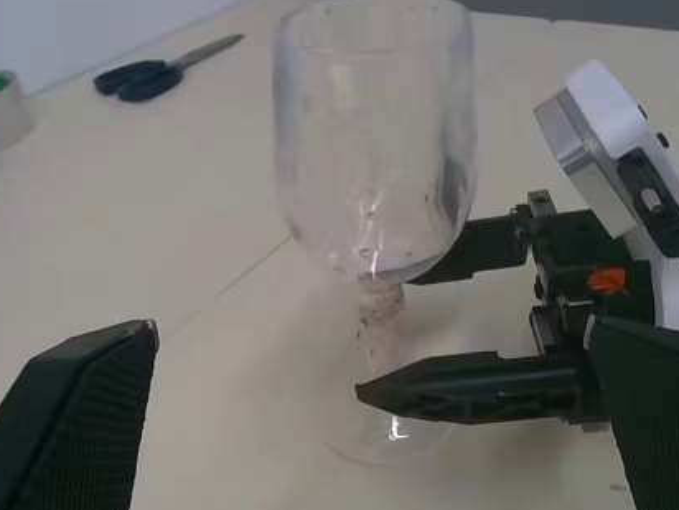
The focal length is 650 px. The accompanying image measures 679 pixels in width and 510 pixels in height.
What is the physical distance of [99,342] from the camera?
0.272 feet

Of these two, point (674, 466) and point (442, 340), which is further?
point (442, 340)

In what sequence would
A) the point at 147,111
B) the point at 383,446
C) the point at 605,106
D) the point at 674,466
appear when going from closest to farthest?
1. the point at 674,466
2. the point at 605,106
3. the point at 383,446
4. the point at 147,111

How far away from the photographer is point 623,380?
92 mm

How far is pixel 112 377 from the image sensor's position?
3.17 inches

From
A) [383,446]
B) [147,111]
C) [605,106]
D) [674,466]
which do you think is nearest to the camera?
[674,466]

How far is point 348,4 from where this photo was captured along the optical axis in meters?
0.20

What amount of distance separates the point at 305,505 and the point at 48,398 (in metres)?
0.20

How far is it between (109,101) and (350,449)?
459 mm

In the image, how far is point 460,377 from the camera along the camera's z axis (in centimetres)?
21.0

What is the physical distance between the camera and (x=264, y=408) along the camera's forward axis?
0.29 metres

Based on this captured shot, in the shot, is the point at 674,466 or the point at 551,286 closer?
the point at 674,466

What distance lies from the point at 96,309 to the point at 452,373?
0.723 ft

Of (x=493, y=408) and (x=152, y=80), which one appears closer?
(x=493, y=408)

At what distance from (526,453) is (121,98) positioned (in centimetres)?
49.3

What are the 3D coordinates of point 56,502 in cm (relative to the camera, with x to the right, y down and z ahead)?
(-2.9, 2.5, 6.3)

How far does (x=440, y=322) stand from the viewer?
0.32 m

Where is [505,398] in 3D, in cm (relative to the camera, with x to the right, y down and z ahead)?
(5.3, 4.6, 20.7)

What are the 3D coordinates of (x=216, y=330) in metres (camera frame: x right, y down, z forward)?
(-0.063, 0.039, 0.331)

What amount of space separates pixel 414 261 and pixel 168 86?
0.47 m

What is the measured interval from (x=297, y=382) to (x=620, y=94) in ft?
0.59

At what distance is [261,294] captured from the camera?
0.35 metres

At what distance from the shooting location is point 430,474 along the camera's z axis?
25.4 cm
